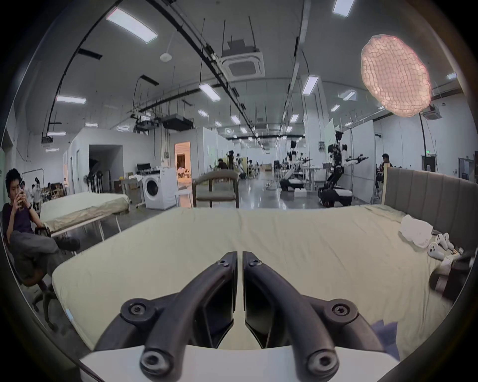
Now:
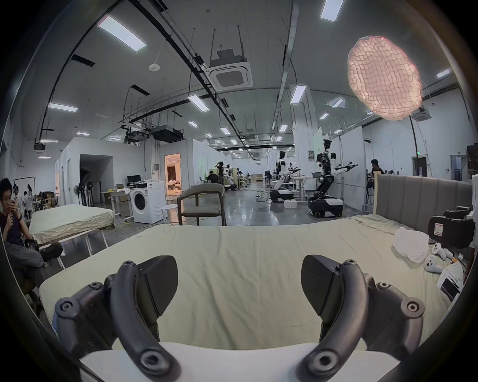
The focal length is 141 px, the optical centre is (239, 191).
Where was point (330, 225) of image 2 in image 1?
[342, 211]
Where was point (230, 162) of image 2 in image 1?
[239, 151]
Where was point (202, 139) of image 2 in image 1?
[211, 127]
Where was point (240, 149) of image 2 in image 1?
[250, 138]
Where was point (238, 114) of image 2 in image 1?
[248, 104]
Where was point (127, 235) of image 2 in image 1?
[140, 220]
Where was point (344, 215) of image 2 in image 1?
[353, 205]
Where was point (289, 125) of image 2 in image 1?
[300, 115]
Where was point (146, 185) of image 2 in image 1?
[158, 172]
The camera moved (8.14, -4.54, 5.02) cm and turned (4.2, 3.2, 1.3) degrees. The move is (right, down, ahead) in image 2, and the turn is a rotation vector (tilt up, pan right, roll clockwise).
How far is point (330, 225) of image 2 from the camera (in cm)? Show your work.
Same point in image 1: (342, 211)
Lens distortion: too large to triangulate
Estimated depth ~ 85.5 cm
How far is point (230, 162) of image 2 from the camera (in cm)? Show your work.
Same point in image 1: (239, 151)
Lens distortion: small
Corrected for the turn = (239, 151) rotated by (-4.2, -3.2, -1.3) degrees = (230, 162)
Parallax in x = 230 - 230 = 0 px, too small to triangulate
Estimated depth ~ 777.3 cm
